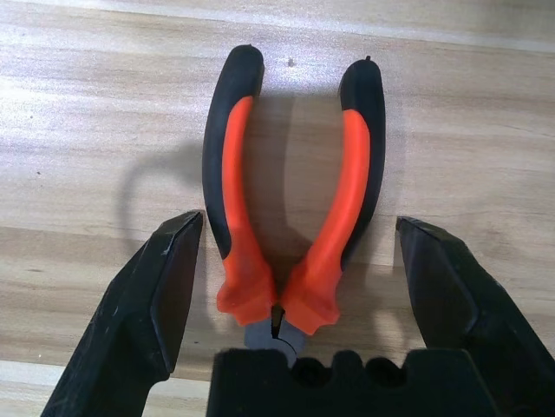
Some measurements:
What is the depth value of the spot at pixel (501, 80)? Measure in cm. Round it.
11 cm

the camera and the orange-and-black pliers @ (347, 193) less than 6 cm apart?
No

Is it the case that the spot at pixel (137, 341) is closer to the camera than the spot at pixel (506, 148)?
Yes

What's the camera depth reading for the spot at pixel (52, 262)? Measure in cm. Round it.
13 cm

The orange-and-black pliers @ (347, 193) and the spot at pixel (137, 341): distance? Measure in cm. Round it.
7 cm

